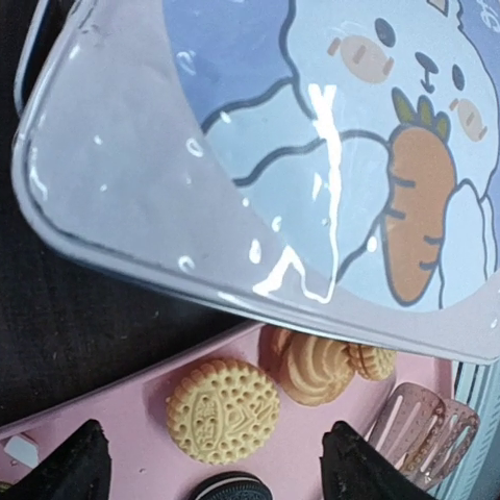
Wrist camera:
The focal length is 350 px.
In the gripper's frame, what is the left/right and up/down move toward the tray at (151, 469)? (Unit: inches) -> Left by 1.2 inches, then down by 2.5 inches
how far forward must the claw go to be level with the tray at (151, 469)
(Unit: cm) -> 2.8 centimeters
